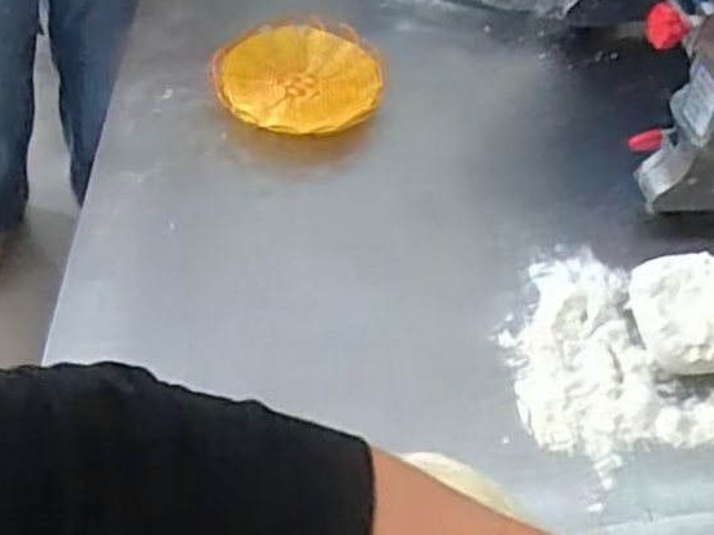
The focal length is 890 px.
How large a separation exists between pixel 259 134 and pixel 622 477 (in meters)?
0.470

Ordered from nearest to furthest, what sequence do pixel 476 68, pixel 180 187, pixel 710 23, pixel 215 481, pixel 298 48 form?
pixel 215 481 < pixel 710 23 < pixel 180 187 < pixel 298 48 < pixel 476 68

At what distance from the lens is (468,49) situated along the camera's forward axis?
1114mm

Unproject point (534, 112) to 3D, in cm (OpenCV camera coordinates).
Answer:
(20.9, -18.6, 105.2)

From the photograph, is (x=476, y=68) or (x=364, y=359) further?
(x=476, y=68)

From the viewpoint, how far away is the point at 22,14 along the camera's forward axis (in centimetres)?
144.6

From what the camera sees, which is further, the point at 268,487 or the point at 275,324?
the point at 275,324

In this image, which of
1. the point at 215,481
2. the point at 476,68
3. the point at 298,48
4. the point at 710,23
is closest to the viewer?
the point at 215,481

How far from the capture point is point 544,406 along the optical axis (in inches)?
29.91

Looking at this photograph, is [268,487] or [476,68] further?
[476,68]

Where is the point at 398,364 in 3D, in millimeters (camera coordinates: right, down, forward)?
(34, 82, 779)

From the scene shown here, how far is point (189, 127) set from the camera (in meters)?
0.918

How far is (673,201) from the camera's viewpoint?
871 millimetres

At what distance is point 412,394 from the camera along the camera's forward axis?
0.764 m

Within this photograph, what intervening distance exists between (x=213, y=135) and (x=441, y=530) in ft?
2.129

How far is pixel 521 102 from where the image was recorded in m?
1.063

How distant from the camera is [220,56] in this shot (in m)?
0.945

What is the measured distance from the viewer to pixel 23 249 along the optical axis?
195.8 cm

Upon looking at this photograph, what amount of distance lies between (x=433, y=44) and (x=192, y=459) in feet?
3.035

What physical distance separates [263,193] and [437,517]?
1.920 ft

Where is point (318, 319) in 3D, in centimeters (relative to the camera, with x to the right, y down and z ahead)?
(-3.6, 4.5, 80.6)

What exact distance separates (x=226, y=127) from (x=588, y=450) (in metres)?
0.465

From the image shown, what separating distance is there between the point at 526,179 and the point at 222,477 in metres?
0.728
